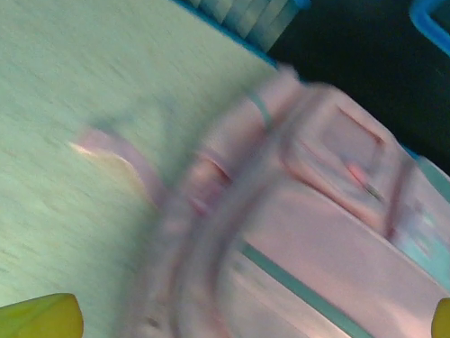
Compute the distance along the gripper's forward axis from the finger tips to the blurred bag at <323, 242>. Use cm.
15.5 centimetres.

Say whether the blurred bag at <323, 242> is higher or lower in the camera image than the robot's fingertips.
Higher.

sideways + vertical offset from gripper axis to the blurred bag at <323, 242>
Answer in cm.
5.2 centimetres to the right, 8.7 centimetres down.

